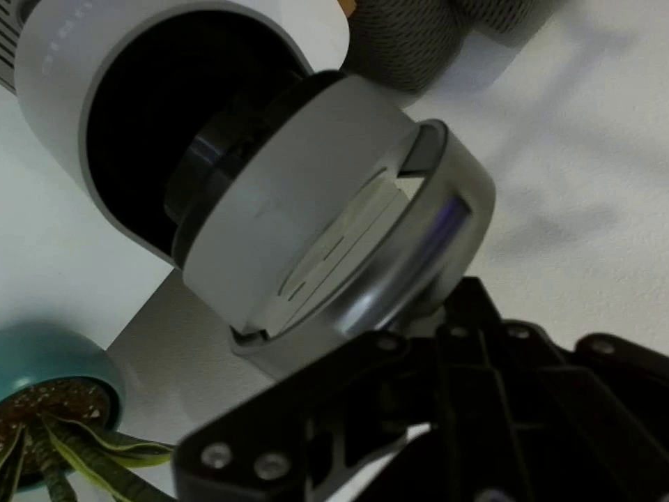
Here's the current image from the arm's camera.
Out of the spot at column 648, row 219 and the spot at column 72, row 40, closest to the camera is the spot at column 72, row 40.
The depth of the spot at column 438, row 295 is 0.15 meters.
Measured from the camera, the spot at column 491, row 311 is 0.14 meters away.
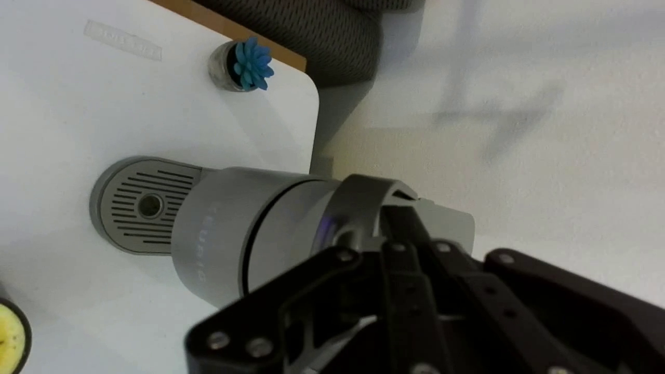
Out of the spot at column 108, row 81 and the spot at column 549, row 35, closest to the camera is the spot at column 108, row 81.
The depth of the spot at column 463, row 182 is 0.72 meters.
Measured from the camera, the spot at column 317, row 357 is 0.11 meters away.
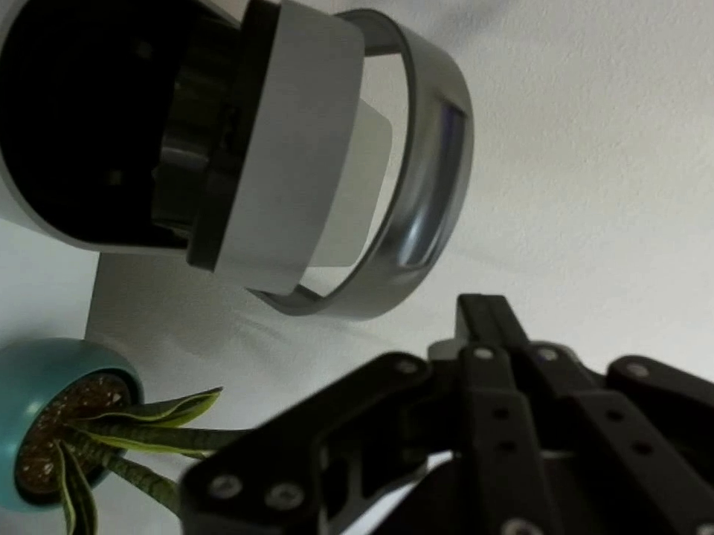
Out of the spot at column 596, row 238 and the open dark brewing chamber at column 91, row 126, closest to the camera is the open dark brewing chamber at column 91, row 126.
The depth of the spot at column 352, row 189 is 0.39 meters.
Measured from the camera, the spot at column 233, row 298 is 0.81 meters away.
